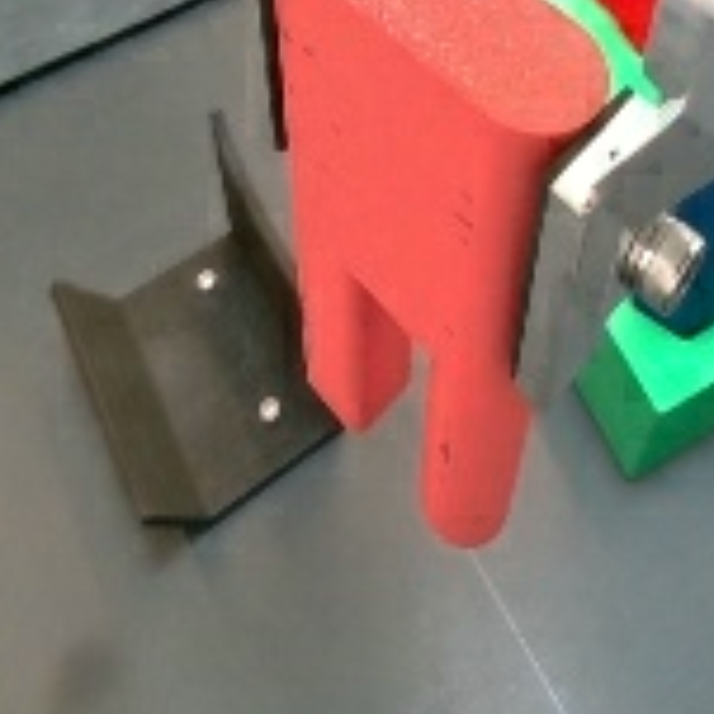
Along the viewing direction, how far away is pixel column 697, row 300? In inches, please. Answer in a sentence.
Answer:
The distance between the lens and pixel column 697, row 300 is 13.0 in.
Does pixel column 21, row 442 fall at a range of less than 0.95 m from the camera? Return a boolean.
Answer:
True
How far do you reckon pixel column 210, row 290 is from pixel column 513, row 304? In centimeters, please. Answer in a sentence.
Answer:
A string stretched from pixel column 210, row 290 to pixel column 513, row 304 would measure 31.1 cm.
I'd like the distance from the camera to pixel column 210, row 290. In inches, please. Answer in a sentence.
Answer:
From the lens, pixel column 210, row 290 is about 16.4 in away.
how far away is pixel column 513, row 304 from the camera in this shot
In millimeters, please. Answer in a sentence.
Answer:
The camera sees pixel column 513, row 304 at a depth of 127 mm.
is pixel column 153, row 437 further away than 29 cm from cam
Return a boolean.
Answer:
True
